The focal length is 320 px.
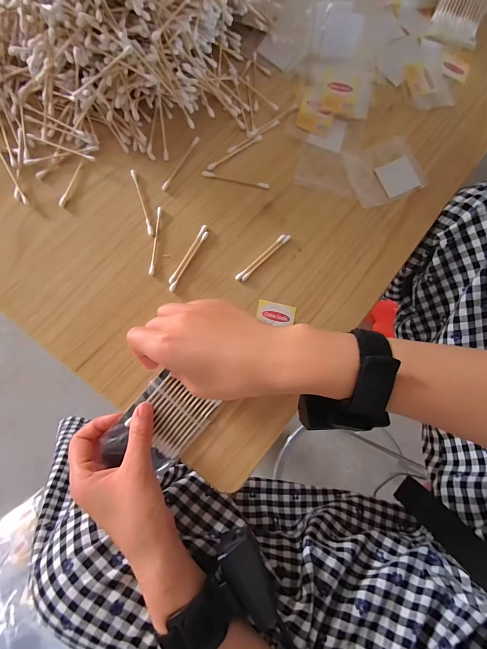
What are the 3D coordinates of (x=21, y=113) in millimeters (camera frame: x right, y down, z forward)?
(-221, -210, 320)

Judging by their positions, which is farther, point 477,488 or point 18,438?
point 18,438

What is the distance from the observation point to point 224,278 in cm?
32.8

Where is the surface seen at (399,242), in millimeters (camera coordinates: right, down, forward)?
(173, -91, 358)

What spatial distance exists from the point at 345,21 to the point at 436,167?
0.609 ft

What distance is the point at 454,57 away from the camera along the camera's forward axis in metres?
0.396

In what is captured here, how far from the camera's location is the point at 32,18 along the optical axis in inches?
11.10

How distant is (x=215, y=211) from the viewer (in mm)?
336

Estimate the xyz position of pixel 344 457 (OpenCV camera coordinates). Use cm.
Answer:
(25.6, 33.6, 81.2)

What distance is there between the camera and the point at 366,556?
0.336 m

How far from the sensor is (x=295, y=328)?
226mm

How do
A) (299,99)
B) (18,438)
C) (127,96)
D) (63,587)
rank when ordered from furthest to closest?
1. (18,438)
2. (299,99)
3. (127,96)
4. (63,587)

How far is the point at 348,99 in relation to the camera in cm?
35.9

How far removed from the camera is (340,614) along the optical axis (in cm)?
29.0

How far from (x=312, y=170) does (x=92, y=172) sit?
0.231 meters

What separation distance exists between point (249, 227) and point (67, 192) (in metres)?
0.183

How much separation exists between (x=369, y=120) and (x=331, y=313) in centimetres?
23.1

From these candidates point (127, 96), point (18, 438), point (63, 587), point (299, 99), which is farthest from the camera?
point (18, 438)

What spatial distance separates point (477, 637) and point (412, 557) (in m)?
0.067

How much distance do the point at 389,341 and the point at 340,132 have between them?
0.269 m

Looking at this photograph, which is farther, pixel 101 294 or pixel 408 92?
pixel 408 92

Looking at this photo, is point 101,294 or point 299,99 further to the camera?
point 299,99

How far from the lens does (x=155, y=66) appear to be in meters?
0.295
